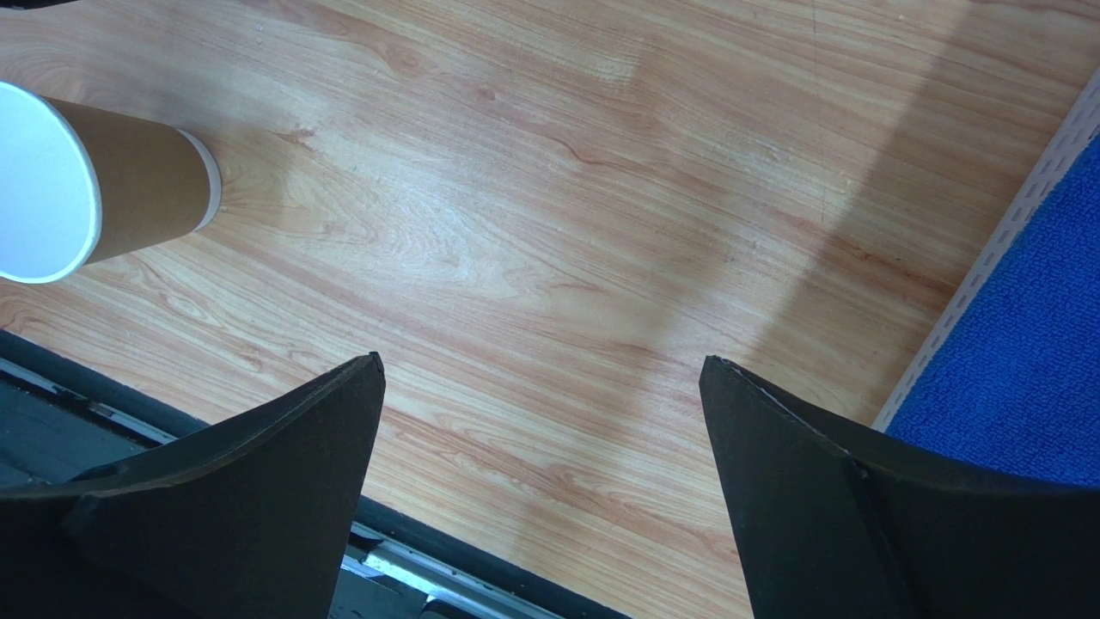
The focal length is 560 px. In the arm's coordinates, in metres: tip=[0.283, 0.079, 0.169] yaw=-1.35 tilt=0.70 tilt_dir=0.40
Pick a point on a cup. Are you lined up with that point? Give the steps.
Cup: pixel (108, 174)
Where the gripper would land if lowered straight down: (587, 282)
Gap right in the picture ≈ -0.207 m
Gap up in the picture ≈ 0.058 m
Picture right, in the arm's axes = (cos(yaw), sin(yaw)) = (cos(-1.35), sin(-1.35)) = (0.219, -0.976)
Picture up, in the arm's axes = (-sin(yaw), cos(yaw)) = (0.976, 0.219)
Move = gap right * picture right + gap up * picture up = -0.207 * (0.219, -0.976) + 0.058 * (0.976, 0.219) = (0.011, 0.215) m
Target = tip + move = (0.283, 0.079) + (0.011, 0.215) = (0.294, 0.294) m
Distance to move = sqrt(0.011^2 + 0.215^2) = 0.215 m
Lined up (within 0.02 m)? 0.215 >= 0.02, so no
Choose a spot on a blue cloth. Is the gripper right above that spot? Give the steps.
Blue cloth: pixel (999, 409)
Where the gripper would land if lowered straight down: (587, 282)
Gap right in the picture ≈ 0.133 m
Gap up in the picture ≈ -0.016 m
Picture right, in the arm's axes = (cos(yaw), sin(yaw)) = (cos(-1.35), sin(-1.35)) = (0.219, -0.976)
Picture up, in the arm's axes = (-sin(yaw), cos(yaw)) = (0.976, 0.219)
Move = gap right * picture right + gap up * picture up = 0.133 * (0.219, -0.976) + (-0.016) * (0.976, 0.219) = (0.014, -0.133) m
Target = tip + move = (0.283, 0.079) + (0.014, -0.133) = (0.297, -0.054) m
Distance to move = sqrt(0.014^2 + (-0.133)^2) = 0.134 m
Lined up (within 0.02 m)? 0.134 >= 0.02, so no
